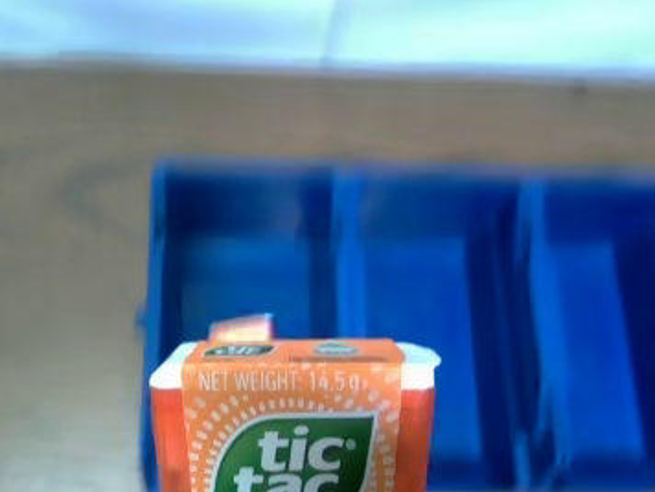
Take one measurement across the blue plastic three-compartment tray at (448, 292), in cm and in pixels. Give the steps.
Actual size ≈ 17.6 cm
Edges: (448, 168), (448, 491)
Size in the image = 491 - 168 = 323 px
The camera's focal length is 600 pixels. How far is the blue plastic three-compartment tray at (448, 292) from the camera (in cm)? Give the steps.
Depth = focal length · actual size / size in the image = 600 · 17.6 / 323 = 32.7 cm
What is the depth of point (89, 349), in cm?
35.7
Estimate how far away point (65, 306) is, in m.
0.362
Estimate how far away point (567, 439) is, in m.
0.282
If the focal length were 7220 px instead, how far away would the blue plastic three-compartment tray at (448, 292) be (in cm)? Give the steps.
Depth = focal length · actual size / size in the image = 7220 · 17.6 / 323 = 393.4 cm
